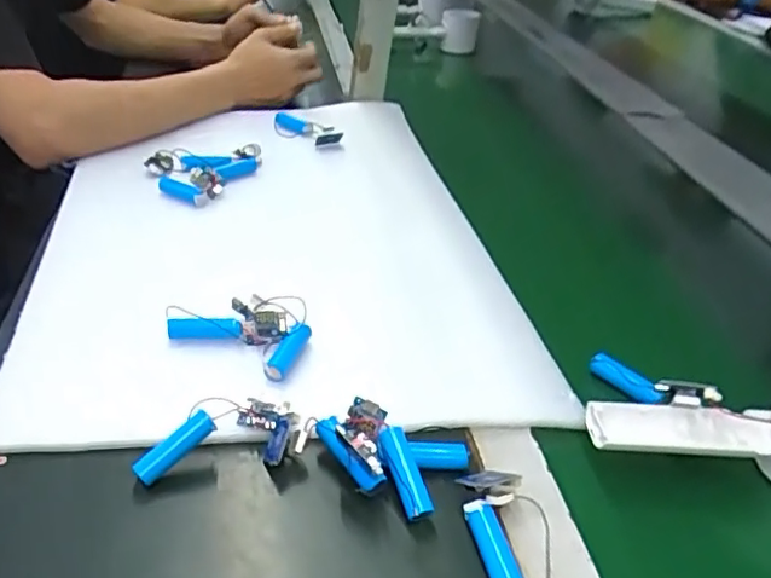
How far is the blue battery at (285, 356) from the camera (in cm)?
45.6
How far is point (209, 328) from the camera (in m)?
0.467
